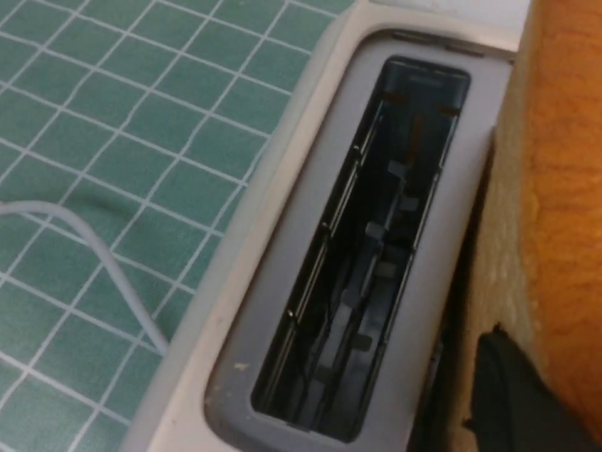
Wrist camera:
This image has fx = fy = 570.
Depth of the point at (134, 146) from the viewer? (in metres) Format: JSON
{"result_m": 0.387}
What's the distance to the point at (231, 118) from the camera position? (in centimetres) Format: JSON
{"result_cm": 39.6}
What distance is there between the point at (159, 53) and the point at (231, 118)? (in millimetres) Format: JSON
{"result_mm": 84}
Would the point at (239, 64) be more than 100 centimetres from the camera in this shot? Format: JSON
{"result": false}
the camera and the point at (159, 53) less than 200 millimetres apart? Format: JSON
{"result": false}
